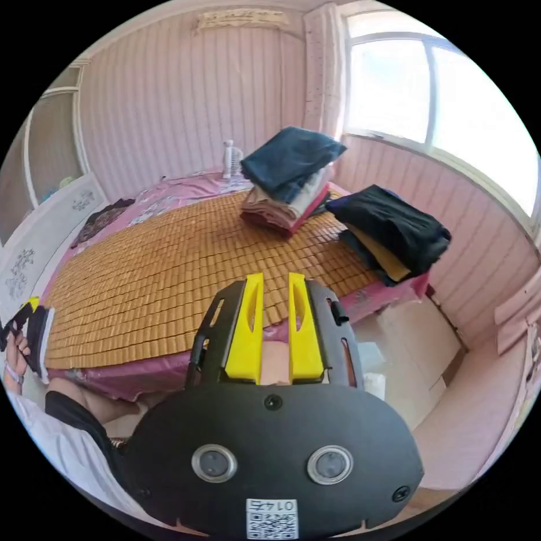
The 3D distance between point x=167, y=229 and point x=286, y=217 comes to 49.7 cm.
Point x=313, y=182 has a depth from the camera of 40.0 cm.
Of point x=149, y=369 and point x=231, y=241, the more distant from the viewpoint is point x=231, y=241.
Along the camera's viewing axis, point x=286, y=217 is 41.4 cm out.
